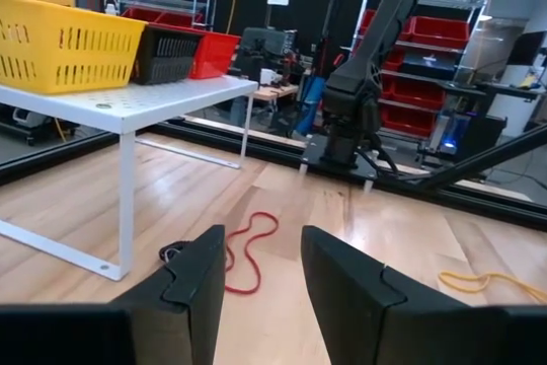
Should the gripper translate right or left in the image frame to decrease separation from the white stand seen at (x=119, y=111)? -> Left
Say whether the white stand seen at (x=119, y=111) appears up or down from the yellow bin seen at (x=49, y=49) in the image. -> Down
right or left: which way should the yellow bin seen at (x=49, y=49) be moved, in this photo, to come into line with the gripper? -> Right
